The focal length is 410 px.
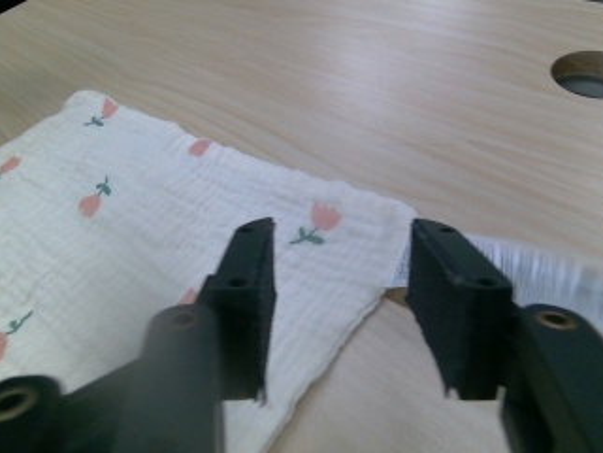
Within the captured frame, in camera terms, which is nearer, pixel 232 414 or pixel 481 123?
pixel 232 414

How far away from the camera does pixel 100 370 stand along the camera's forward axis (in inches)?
6.99

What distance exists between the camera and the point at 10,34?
1.355ft

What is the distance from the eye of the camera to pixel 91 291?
0.204 meters

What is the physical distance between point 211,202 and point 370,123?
0.345 feet

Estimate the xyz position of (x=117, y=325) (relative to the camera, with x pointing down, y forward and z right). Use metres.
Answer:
(0.046, 0.190, -0.085)

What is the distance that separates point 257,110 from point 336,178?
3.33 inches

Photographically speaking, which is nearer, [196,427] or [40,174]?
[196,427]

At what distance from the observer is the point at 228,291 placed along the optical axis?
73 millimetres

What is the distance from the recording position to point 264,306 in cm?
8.0

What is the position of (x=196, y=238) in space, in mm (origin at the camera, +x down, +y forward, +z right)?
(6, 214, -55)

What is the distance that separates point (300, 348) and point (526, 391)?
0.112 meters

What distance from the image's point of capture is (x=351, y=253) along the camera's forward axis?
0.635 feet

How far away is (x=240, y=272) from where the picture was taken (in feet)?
0.257

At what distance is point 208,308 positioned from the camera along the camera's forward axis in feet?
0.239

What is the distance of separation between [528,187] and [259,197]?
13.8 cm

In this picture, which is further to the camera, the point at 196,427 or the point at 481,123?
the point at 481,123

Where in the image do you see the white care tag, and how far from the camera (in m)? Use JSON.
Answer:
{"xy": [547, 274], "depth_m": 0.172}
